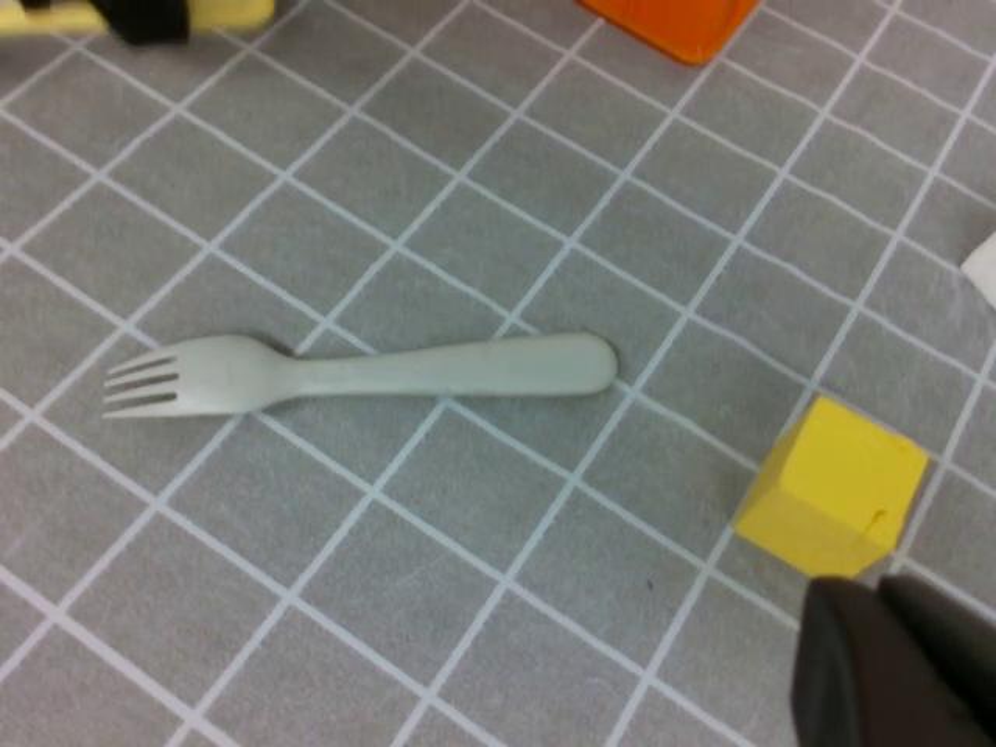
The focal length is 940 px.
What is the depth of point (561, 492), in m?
0.287
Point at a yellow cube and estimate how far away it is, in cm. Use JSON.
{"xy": [833, 484], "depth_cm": 26.0}
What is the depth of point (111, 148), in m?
0.323
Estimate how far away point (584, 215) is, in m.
0.336
